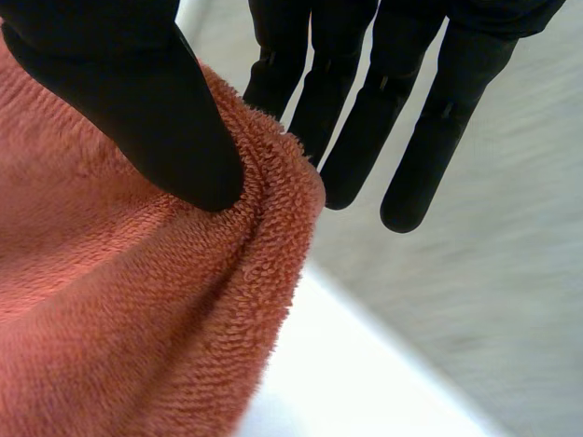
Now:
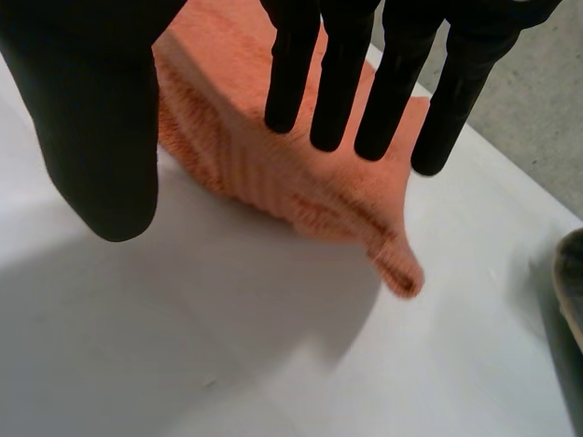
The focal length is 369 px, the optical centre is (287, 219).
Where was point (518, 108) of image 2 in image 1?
[544, 418]
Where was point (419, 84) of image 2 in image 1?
[430, 373]
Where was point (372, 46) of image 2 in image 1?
[378, 329]
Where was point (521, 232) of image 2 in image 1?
out of view
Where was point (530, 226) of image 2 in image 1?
out of view
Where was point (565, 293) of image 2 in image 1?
out of view
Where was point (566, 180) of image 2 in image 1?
out of view
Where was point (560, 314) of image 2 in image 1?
out of view
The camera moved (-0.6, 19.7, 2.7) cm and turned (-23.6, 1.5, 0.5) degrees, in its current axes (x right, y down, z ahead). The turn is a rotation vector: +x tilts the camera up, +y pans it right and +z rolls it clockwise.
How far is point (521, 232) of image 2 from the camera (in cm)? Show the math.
In image 1: out of view, so can't triangulate
Depth by eye ≈ 31.8 cm
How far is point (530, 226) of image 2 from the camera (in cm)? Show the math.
In image 1: out of view, so can't triangulate
Depth by eye ≈ 34.4 cm
